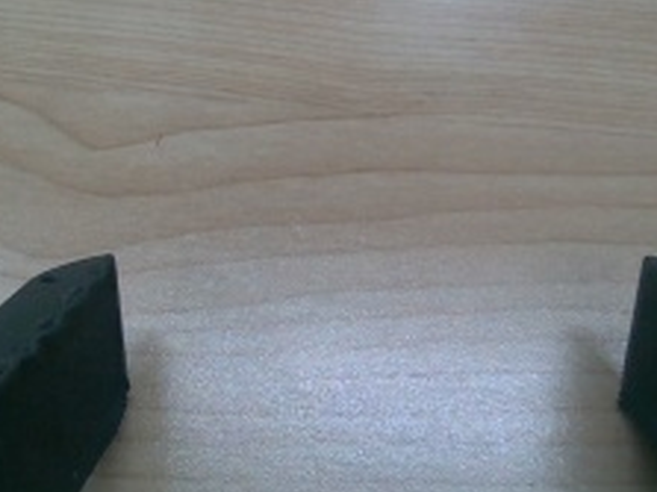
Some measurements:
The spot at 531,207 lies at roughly 12cm from the camera.
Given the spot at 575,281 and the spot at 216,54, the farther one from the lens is the spot at 216,54.
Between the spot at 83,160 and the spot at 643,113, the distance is 11cm.
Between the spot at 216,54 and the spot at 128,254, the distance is 5cm.
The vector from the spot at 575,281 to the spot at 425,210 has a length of 3cm.
